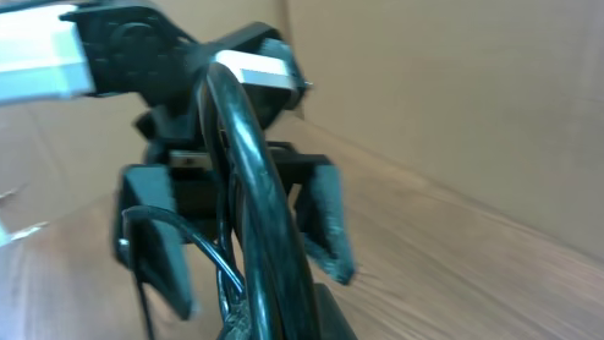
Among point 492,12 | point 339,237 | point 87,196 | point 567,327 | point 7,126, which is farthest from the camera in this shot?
point 87,196

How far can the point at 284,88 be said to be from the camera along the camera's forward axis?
226 mm

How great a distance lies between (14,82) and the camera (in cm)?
24.3

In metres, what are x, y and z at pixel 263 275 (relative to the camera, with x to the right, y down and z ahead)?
(-0.007, 0.018, 0.069)

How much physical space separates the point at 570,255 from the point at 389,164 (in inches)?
14.91

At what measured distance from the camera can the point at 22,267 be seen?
780 mm

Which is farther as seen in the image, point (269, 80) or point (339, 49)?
point (339, 49)

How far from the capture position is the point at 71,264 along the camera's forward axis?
2.500 feet

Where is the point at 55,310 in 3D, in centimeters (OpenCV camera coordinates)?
(-41.5, 23.5, 67.0)

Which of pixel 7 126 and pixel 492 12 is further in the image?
pixel 7 126

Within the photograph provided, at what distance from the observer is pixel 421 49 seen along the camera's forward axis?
69.4 cm

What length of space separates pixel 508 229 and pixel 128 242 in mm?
623

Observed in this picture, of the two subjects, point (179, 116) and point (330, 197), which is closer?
point (330, 197)

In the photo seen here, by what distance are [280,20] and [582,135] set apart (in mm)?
785

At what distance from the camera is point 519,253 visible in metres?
0.613

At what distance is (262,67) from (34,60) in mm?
146

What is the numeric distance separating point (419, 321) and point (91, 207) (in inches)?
30.22

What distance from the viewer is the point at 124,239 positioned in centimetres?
22.3

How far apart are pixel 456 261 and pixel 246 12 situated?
76.7 centimetres

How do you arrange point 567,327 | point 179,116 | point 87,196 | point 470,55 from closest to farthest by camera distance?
point 179,116 < point 567,327 < point 470,55 < point 87,196

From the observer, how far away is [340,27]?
2.775 ft

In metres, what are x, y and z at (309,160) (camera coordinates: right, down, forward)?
(0.005, -0.006, 0.264)

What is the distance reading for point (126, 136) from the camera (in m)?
0.929
